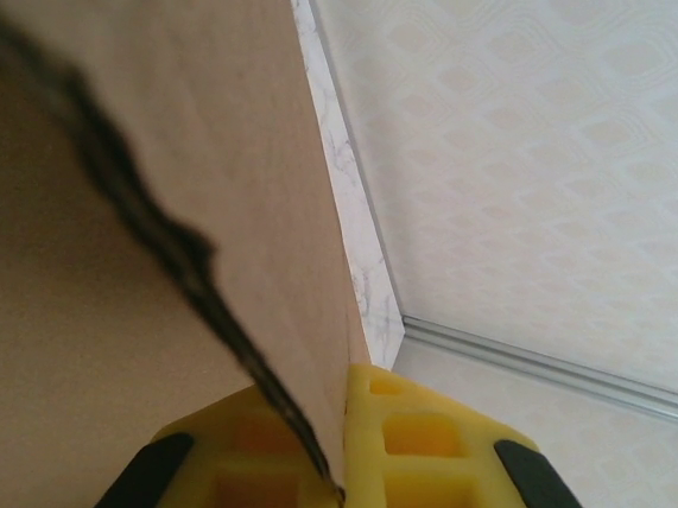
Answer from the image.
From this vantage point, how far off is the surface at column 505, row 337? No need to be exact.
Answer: 733 millimetres
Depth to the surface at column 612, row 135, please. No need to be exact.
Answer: 321 millimetres
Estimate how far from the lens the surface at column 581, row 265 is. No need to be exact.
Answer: 474 millimetres
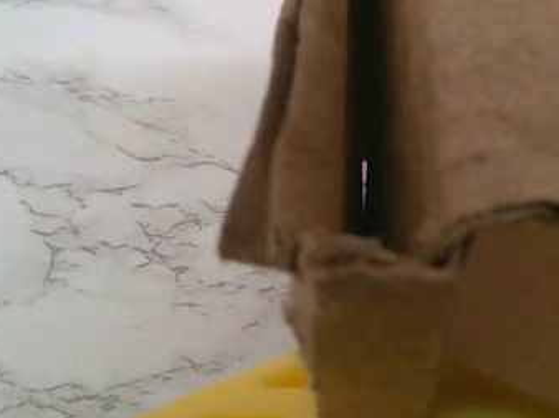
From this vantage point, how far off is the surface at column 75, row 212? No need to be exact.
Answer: 229 millimetres
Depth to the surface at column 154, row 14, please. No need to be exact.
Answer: 292 millimetres
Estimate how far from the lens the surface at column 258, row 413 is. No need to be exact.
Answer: 73 millimetres
